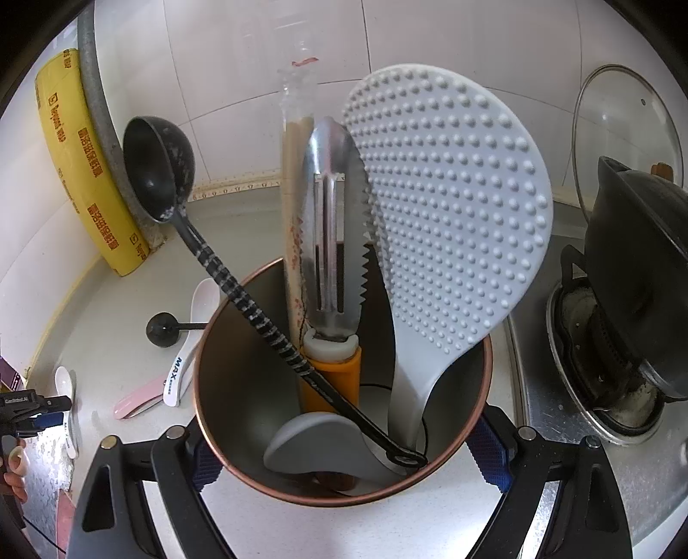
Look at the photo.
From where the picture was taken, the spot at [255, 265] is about 30 cm away.
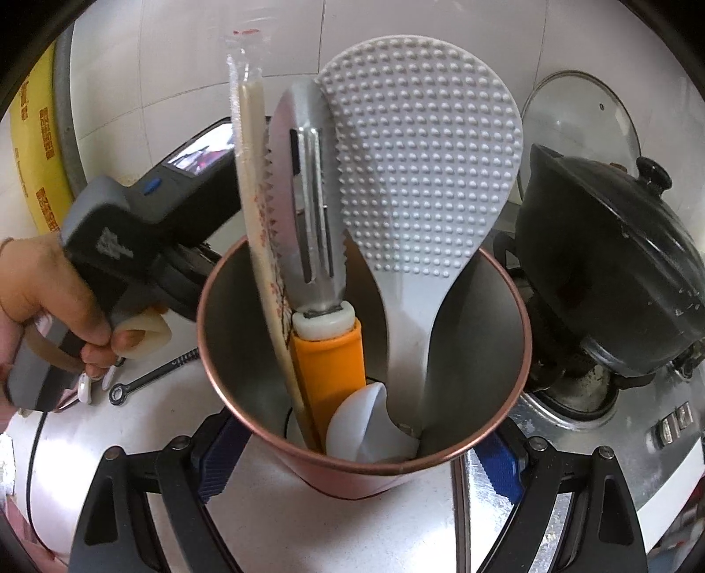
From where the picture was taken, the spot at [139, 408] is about 16 cm away.
